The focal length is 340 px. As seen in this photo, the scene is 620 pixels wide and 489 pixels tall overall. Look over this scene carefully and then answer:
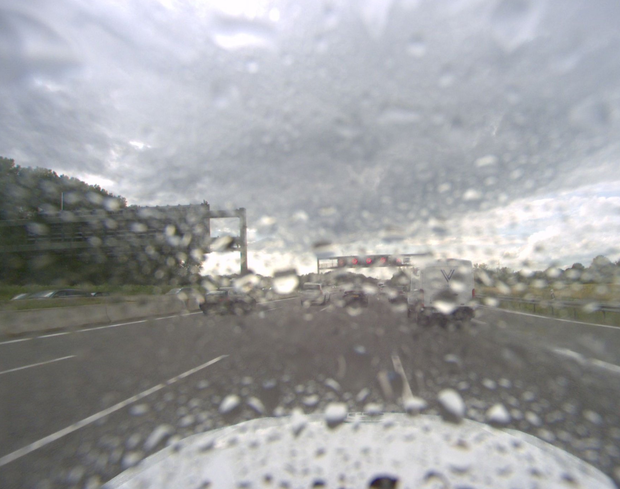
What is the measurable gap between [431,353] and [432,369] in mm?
1363

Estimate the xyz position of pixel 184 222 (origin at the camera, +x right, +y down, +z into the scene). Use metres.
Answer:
(-13.52, -2.23, 40.52)

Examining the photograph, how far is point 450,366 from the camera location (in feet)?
19.4

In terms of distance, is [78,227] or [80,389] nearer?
[80,389]

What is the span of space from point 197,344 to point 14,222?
45347mm

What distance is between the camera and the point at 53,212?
44237 millimetres

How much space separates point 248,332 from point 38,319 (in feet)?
24.6

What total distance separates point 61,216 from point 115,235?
6652 millimetres

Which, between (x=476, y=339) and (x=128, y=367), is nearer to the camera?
(x=128, y=367)

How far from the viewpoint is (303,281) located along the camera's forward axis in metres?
25.7

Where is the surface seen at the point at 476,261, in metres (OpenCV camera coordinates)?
(5.60, 0.56, 10.94)

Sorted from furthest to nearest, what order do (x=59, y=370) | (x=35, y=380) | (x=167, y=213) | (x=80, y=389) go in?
(x=167, y=213) > (x=59, y=370) > (x=35, y=380) > (x=80, y=389)

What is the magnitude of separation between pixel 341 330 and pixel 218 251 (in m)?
30.3

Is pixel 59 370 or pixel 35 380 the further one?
pixel 59 370

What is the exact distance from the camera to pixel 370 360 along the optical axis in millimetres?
6669

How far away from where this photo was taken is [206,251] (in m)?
39.9

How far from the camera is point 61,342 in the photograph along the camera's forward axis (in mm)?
10371

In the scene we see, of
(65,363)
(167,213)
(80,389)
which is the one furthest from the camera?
(167,213)

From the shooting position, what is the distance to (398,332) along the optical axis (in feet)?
35.0

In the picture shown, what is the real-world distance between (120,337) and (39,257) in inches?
1623

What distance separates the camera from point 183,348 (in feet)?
28.9

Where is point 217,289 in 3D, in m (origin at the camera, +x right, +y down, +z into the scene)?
(-4.42, 2.26, 17.41)

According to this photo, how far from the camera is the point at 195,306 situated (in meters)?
17.3
